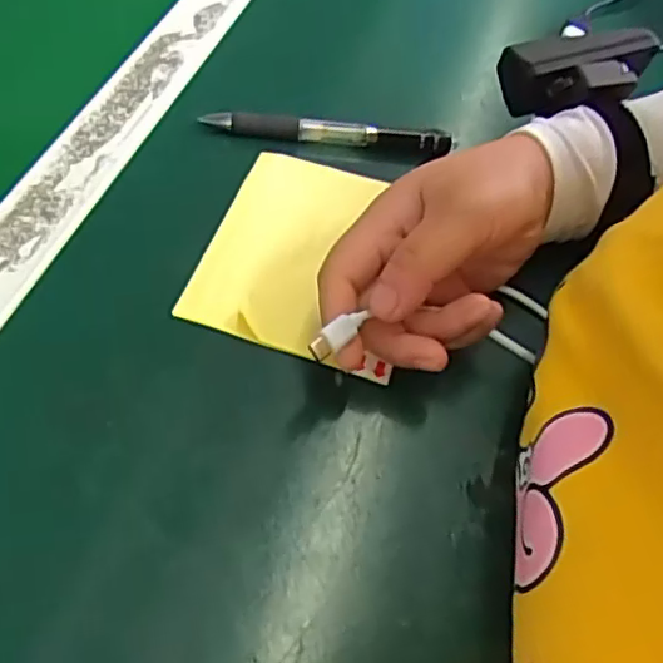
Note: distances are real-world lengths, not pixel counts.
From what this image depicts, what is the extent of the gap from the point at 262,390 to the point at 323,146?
15.7cm

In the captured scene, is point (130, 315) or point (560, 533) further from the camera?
point (130, 315)

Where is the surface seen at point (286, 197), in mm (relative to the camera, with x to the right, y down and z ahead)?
(-24, -69, 381)

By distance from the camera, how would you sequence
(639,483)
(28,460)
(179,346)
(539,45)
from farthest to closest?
(539,45) > (179,346) > (28,460) > (639,483)

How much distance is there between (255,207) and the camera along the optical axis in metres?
0.37

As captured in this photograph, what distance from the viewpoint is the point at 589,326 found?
0.26 m

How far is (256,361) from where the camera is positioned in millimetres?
321

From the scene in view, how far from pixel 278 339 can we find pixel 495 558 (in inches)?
4.91

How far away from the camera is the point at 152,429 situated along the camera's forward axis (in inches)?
11.98

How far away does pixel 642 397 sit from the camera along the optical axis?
0.23 meters

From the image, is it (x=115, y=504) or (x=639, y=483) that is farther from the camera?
(x=115, y=504)

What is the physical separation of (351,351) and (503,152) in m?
0.11

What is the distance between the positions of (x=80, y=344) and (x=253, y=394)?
0.248ft

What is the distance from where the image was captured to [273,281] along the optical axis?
34.3cm

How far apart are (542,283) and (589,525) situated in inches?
6.71

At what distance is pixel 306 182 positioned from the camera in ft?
1.28

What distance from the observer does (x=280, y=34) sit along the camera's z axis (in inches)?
22.48

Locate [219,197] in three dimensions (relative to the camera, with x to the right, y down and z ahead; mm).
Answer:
(-58, -69, 377)

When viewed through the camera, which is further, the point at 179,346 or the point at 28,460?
the point at 179,346

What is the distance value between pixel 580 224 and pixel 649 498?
0.586ft

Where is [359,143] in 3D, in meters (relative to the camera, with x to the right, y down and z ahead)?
(0.015, -0.104, 0.414)

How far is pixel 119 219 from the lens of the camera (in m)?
0.35

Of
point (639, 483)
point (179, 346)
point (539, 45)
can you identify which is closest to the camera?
point (639, 483)
